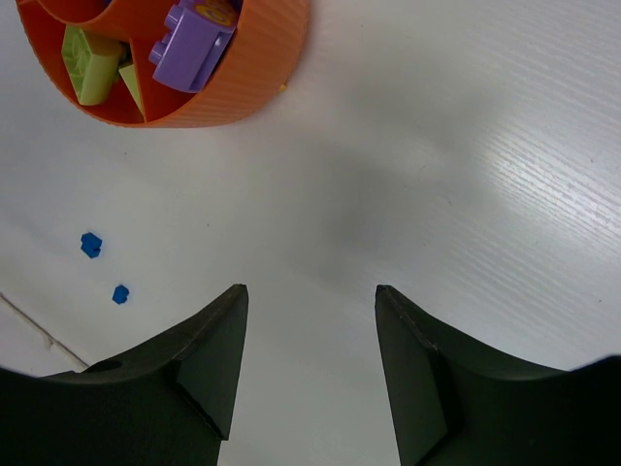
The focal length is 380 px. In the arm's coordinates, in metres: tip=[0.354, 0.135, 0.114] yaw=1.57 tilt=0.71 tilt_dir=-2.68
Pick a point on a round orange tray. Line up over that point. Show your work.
Round orange tray: at (259, 60)
Spot straight below the gripper: (377, 228)
Gap right in the picture ≈ -0.049 m
Gap up in the picture ≈ 0.099 m
Picture right, in the arm's axes = (cos(yaw), sin(yaw)) = (cos(1.57), sin(1.57)) = (0.001, 1.000)
Picture up, in the arm's axes = (-sin(yaw), cos(yaw)) = (-1.000, 0.001)
Move = gap right × picture right + gap up × picture up = -0.049 × (0.001, 1.000) + 0.099 × (-1.000, 0.001) = (-0.099, -0.049) m
Goal = tip + move = (0.354, 0.135) + (-0.099, -0.049) = (0.255, 0.086) m
Length of the move = √((-0.099)² + (-0.049)²) = 0.110 m
Lined up before moving (within 0.02 m)? 0.110 ≥ 0.02, so no
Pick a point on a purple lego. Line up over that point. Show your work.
Purple lego: at (201, 24)
Spot straight below the gripper: (377, 228)
Gap right in the picture ≈ -0.047 m
Gap up in the picture ≈ 0.103 m
Picture right, in the arm's axes = (cos(yaw), sin(yaw)) = (cos(1.57), sin(1.57)) = (0.001, 1.000)
Picture up, in the arm's axes = (-sin(yaw), cos(yaw)) = (-1.000, 0.001)
Move = gap right × picture right + gap up × picture up = -0.047 × (0.001, 1.000) + 0.103 × (-1.000, 0.001) = (-0.103, -0.047) m
Goal = tip + move = (0.354, 0.135) + (-0.103, -0.047) = (0.251, 0.088) m
Length of the move = √((-0.103)² + (-0.047)²) = 0.113 m
Lined up before moving (within 0.02 m)? 0.113 ≥ 0.02, so no
